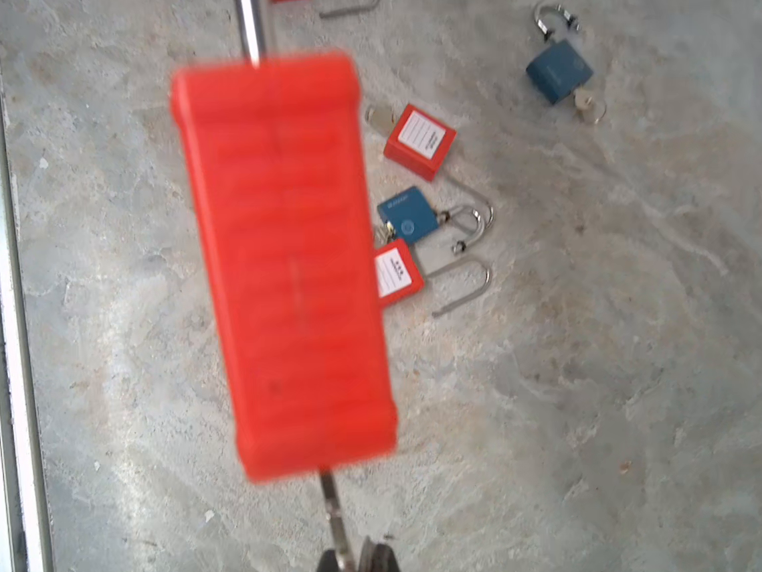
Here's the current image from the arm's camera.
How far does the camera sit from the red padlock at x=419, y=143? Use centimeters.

approximately 35.6 centimeters

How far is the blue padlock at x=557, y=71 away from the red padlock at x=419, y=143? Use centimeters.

approximately 14.4 centimeters

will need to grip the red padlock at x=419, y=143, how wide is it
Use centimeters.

approximately 4.5 centimeters

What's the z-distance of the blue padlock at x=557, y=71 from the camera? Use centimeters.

approximately 38.5 centimeters

